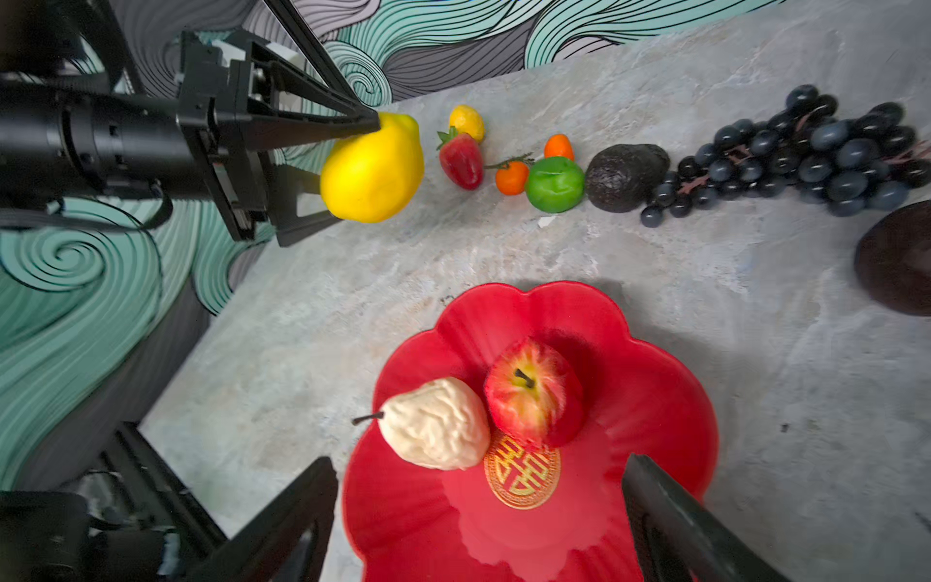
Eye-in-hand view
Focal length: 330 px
To reach the yellow lemon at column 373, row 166, what x, y, z offset in inches should be added to the fingertip position? Axes are the camera's: x forward, y right, z down. (5.5, -2.9, -5.1)
Tell me the x, y, z offset in inches from the gripper's fingertips to the red apple, along camera axes x forward, y right, z down. (4.6, 1.4, 0.3)
